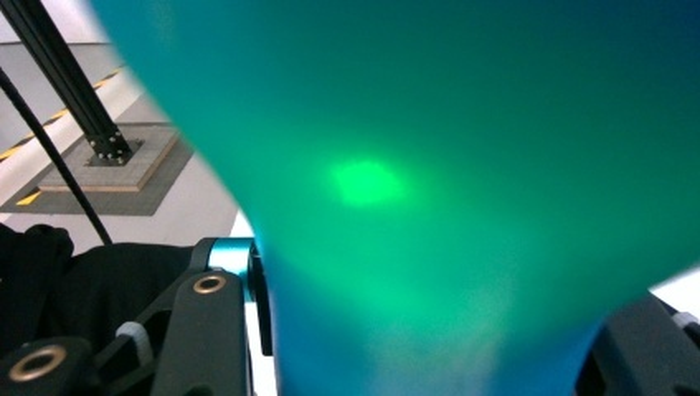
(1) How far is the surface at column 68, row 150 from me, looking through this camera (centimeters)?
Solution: 164 cm.
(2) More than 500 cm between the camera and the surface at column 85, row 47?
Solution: No.
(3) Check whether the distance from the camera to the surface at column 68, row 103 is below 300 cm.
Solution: Yes.
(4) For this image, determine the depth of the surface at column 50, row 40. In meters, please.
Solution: 1.31 m.
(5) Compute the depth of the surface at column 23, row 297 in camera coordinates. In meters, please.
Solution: 0.28 m.
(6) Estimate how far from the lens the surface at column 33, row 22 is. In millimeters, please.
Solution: 1259 mm.
